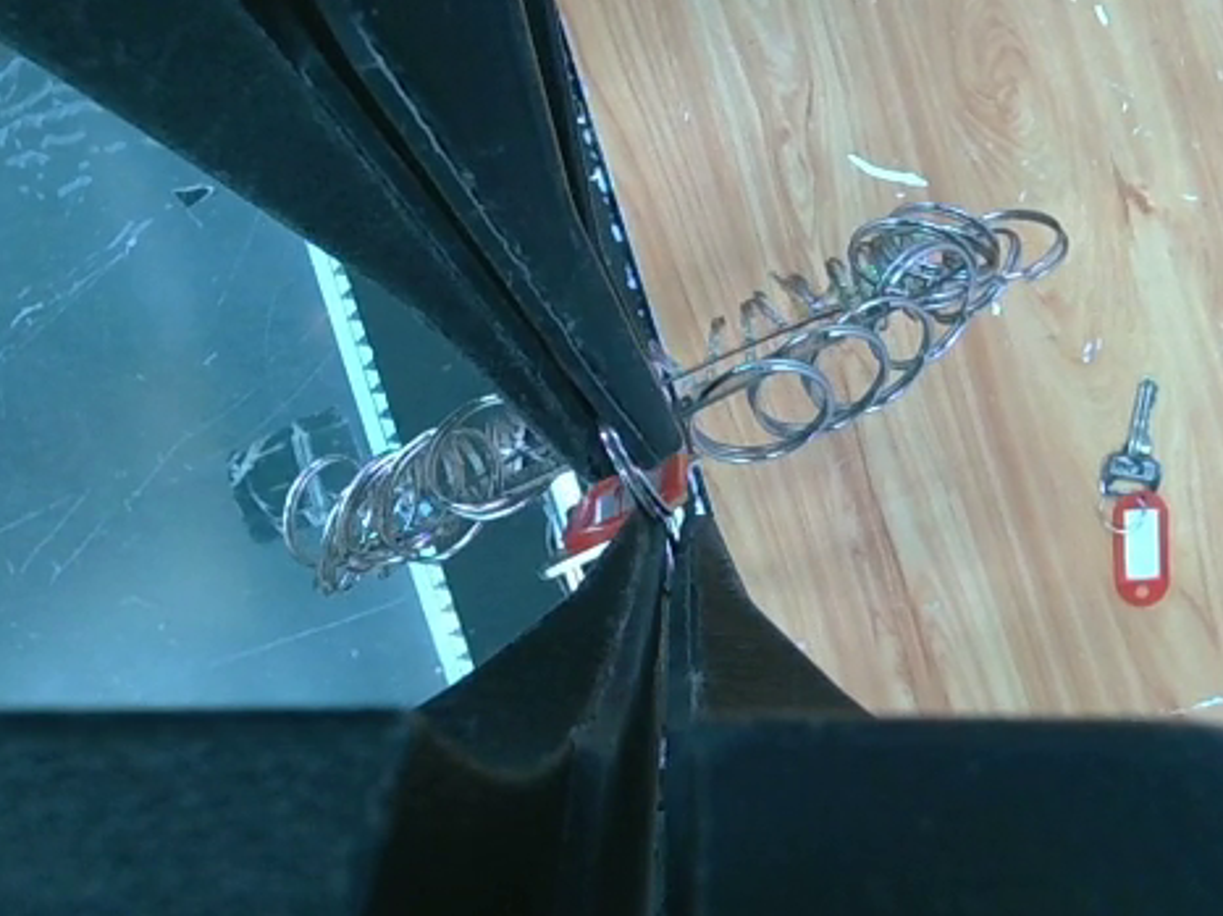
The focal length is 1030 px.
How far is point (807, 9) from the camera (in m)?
0.417
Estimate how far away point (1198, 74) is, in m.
0.412
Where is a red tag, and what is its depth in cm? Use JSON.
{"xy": [1140, 515], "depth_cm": 42.2}
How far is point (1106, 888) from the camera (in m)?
0.030
